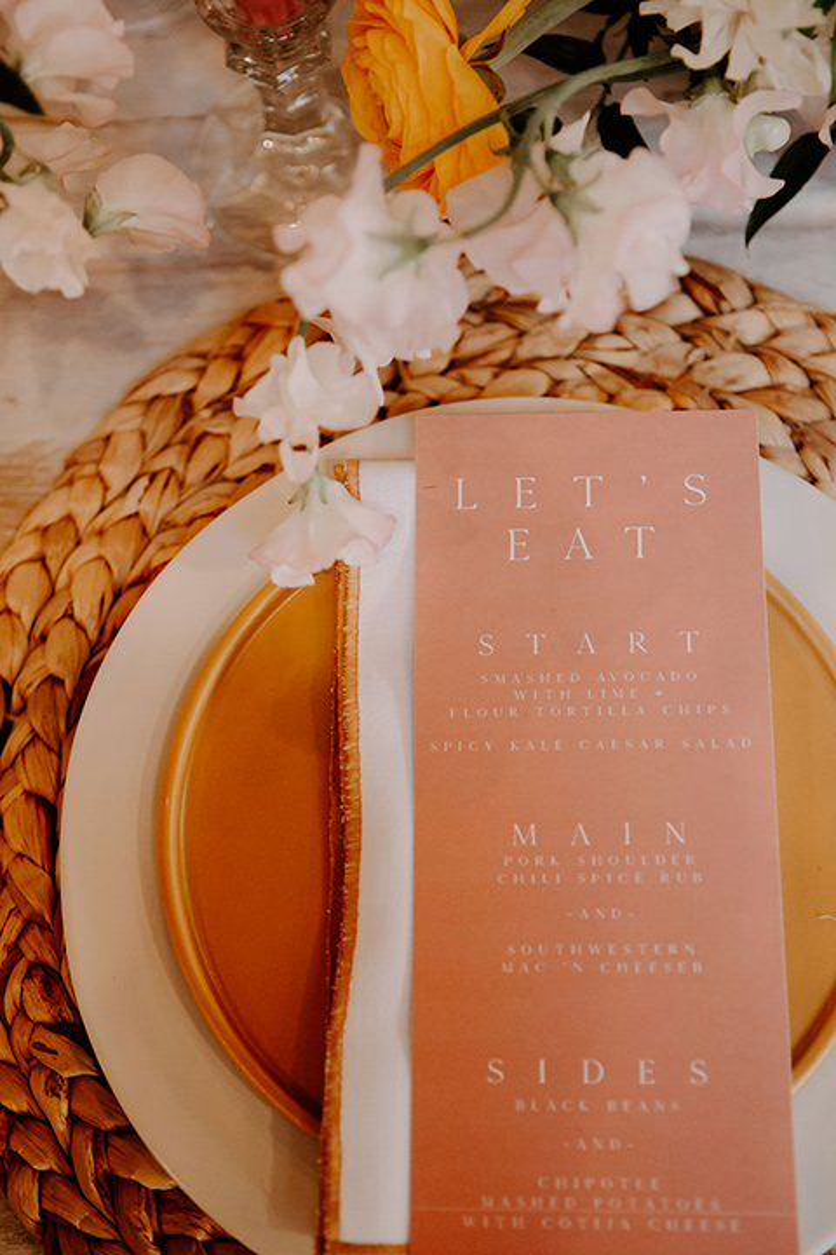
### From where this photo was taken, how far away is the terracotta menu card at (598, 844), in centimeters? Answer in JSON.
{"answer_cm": 41.7}

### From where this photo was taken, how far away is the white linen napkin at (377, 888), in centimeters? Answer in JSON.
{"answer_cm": 41.5}

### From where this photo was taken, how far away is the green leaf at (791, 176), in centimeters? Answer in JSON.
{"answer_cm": 44.4}

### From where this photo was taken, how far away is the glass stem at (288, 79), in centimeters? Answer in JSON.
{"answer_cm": 47.3}

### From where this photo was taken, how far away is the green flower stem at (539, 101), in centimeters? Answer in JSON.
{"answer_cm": 35.4}

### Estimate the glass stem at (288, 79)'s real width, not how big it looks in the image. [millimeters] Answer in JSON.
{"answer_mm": 24}

